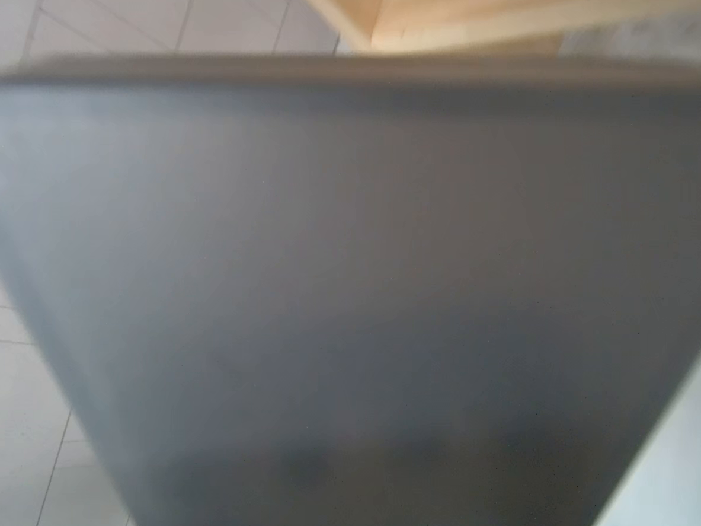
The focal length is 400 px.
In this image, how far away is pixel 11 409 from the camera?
49.9 centimetres

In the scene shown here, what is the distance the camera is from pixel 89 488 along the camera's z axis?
1.920 ft

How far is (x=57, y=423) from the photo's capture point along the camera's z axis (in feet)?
1.770

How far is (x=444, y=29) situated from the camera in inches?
7.17

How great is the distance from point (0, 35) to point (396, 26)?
455mm

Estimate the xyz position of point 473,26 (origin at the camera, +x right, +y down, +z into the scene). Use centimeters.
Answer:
(5.2, -9.2, 17.2)

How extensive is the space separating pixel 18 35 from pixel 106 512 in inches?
23.97

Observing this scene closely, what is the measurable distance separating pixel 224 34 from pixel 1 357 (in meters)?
0.484

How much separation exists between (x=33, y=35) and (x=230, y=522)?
1.873ft

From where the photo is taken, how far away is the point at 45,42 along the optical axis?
0.456 metres

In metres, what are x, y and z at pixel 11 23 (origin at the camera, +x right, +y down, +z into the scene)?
(-0.349, -0.229, 0.436)

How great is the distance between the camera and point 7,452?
50.4cm

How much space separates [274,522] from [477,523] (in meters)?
0.028

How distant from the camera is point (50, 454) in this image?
54.1 cm

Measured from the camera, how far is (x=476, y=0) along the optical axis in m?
0.174

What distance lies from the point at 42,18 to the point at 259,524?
0.578 meters

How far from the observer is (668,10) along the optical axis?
0.126 meters

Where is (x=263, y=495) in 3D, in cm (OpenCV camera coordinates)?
(-1.2, 2.9, 5.2)
